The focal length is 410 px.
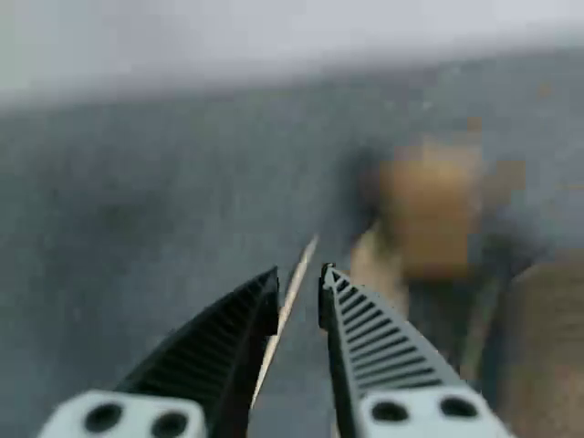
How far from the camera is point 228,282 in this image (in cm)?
33.2

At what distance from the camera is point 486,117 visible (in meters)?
0.350

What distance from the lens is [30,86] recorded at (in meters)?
0.433

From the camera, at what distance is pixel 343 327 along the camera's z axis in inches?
3.96

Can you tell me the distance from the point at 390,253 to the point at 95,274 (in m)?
0.246

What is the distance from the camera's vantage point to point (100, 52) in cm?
39.7

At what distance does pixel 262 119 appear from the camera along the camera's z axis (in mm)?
381

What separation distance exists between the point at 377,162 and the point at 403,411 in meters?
0.292

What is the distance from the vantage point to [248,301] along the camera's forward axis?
115 millimetres

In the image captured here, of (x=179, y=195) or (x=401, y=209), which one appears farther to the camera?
(x=179, y=195)

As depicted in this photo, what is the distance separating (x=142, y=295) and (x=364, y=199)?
0.199m

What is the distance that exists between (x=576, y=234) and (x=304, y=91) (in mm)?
251

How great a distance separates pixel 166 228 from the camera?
35.6 cm

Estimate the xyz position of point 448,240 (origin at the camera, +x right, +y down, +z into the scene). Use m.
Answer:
(0.105, 0.015, 0.279)

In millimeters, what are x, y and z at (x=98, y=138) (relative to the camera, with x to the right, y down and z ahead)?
(-187, -77, 399)

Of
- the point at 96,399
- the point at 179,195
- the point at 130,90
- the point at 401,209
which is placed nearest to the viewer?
the point at 96,399

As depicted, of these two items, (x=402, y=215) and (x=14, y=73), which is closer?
(x=402, y=215)

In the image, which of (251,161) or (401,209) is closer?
(401,209)

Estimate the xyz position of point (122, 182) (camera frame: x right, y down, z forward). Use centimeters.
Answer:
(-15.5, -3.3, 37.8)

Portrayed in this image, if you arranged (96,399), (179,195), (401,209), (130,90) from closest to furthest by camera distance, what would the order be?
(96,399), (401,209), (179,195), (130,90)

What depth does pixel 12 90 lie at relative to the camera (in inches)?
17.14

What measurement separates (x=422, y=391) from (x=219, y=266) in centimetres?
27.3

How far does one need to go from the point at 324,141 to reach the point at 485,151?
133 millimetres
